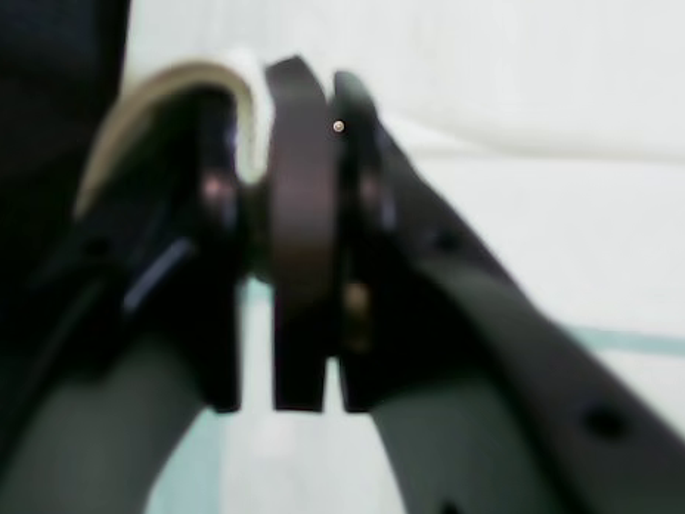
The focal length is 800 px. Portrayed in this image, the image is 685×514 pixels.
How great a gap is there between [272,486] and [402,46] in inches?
3.91

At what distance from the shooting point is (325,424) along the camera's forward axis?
177 mm

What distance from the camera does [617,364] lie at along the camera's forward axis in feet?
0.631

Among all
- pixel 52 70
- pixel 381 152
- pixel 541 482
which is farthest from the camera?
pixel 52 70

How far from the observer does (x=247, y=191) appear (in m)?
0.099

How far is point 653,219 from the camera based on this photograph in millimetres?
194

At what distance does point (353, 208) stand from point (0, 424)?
4.8cm

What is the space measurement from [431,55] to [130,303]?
0.389 ft

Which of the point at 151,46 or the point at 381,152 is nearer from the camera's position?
the point at 381,152

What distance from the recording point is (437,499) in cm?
8.6

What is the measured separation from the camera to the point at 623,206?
192 millimetres

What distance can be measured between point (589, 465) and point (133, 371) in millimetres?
45

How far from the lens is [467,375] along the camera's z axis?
0.075 metres

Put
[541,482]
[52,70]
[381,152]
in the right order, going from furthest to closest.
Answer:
[52,70] > [381,152] > [541,482]

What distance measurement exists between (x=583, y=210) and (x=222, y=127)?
0.374 feet

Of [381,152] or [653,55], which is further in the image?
[653,55]

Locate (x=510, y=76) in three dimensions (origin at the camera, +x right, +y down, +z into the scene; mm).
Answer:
(38, -42, 184)

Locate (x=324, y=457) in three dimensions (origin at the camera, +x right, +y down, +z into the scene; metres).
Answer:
(-0.005, 0.042, 0.178)

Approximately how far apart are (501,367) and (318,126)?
0.043m

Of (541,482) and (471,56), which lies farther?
(471,56)

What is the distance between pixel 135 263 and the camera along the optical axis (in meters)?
0.083

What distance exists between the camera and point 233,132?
101 millimetres

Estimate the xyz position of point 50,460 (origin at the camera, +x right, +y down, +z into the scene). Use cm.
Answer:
(-2.4, 1.6, 6.6)
